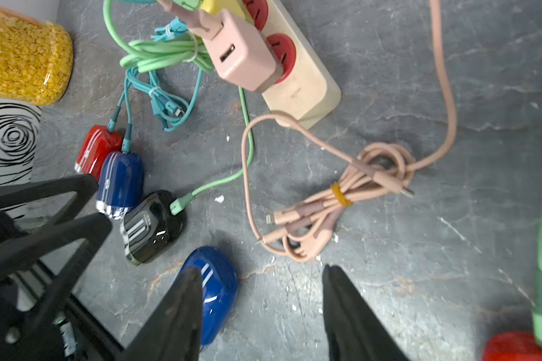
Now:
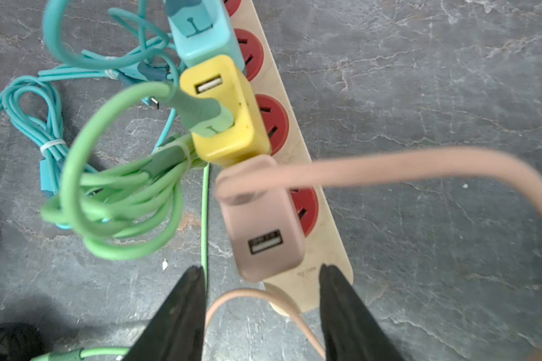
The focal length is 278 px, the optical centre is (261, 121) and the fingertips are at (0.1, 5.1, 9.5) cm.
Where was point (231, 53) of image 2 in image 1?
out of view
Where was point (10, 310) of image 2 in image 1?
[160, 190]
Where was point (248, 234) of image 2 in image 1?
[219, 53]
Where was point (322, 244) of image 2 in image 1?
[302, 71]
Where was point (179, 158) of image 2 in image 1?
[189, 38]
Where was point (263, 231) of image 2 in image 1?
[226, 47]
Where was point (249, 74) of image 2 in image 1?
out of view
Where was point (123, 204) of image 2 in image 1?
[150, 45]
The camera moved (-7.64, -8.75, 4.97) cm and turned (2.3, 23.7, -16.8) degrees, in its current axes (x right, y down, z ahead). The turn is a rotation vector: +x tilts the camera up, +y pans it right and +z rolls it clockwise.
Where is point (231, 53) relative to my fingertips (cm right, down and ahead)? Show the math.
Same point in image 1: out of view, so can't triangulate
Depth by eye ≈ 12.8 cm
Right of the camera ≈ -1.4 cm
Down from the camera ≈ -2.9 cm
From the fingertips = (right, down, depth) − fingertips = (-1.4, -2.9, 12.8) − (0.1, 5.1, 9.5) = (-1.5, -8.0, 3.3) cm
Between the fingers? no
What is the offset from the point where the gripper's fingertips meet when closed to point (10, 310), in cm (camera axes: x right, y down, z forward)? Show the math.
Same point in image 1: (160, 190)
Lens distortion: small
With the camera's turn undone = (160, 190) rotated by (-2.3, -23.7, 16.8) degrees = (-31, 162)
Parallax in y = 162 − 310 = -148 px
Pixels from centre = 162 − 121 = 41 px
Depth = (focal length × move down − pixels from centre × move ahead) / parallax = (278 × (-8.75) − 41 × 4.97) / (-148) = (-2432.5 − 203.77) / (-148) = -2636.27 / (-148) = 17.8 cm
Right of the camera ≈ -16.1 cm
Down from the camera ≈ 11.3 cm
From the fingertips = (right, down, depth) − fingertips = (-16.1, 11.3, 17.8) − (0.1, 5.1, 9.5) = (-16.2, 6.2, 8.3) cm
Between the fingers? no
